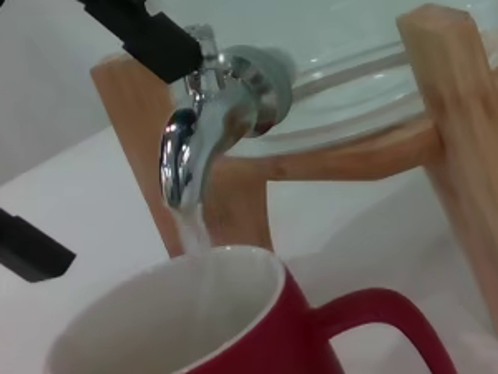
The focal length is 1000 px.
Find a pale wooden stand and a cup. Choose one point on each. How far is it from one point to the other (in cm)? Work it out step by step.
Pale wooden stand: at (470, 148), depth ≈ 34.0 cm
Cup: at (256, 364), depth ≈ 29.2 cm
Difference across the image ≈ 8.9 cm
Depth difference = 34.0 − 29.2 = 4.8 cm
Total distance = √(difference across the image² + depth difference²) = √(8.9² + 4.8²) = 10.1 cm
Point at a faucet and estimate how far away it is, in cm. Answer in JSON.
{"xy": [238, 95], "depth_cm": 34.7}
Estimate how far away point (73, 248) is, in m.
0.66
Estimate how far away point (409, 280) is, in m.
0.47
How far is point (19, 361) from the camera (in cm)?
52.8
